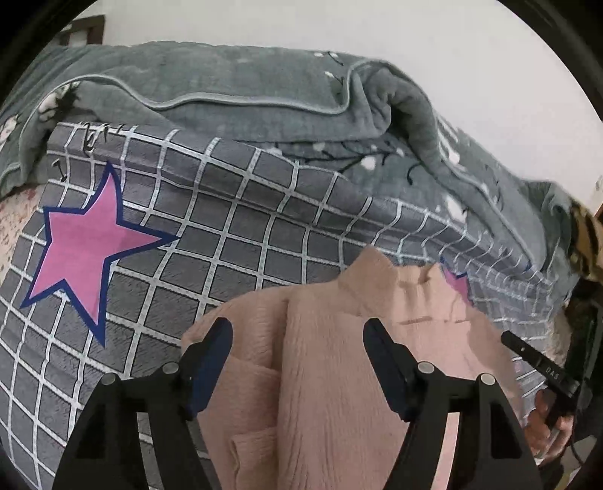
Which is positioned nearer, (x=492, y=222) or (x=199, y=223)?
(x=199, y=223)

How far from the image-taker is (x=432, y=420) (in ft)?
0.158

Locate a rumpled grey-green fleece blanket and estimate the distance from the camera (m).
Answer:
(245,83), 0.205 m

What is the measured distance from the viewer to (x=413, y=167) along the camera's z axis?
262 millimetres

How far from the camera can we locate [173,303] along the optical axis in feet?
0.516

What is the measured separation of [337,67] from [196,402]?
38.9cm

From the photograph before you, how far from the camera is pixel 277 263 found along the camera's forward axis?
223mm

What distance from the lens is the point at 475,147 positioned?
15.48 inches

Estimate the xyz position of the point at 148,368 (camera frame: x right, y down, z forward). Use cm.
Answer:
(-10.4, 7.4, 12.3)

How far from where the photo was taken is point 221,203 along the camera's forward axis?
22.1 cm

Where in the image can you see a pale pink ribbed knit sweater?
(320,377)

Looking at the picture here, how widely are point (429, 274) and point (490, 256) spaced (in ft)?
0.601

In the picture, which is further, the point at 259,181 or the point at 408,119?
the point at 408,119

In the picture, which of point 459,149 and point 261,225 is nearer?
point 261,225

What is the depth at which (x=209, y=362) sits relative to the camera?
82mm

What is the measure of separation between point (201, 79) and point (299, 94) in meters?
0.119

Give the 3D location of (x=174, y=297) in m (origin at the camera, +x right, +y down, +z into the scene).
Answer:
(-0.096, 0.028, 0.160)

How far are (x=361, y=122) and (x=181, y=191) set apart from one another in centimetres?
21.7

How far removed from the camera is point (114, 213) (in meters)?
0.180
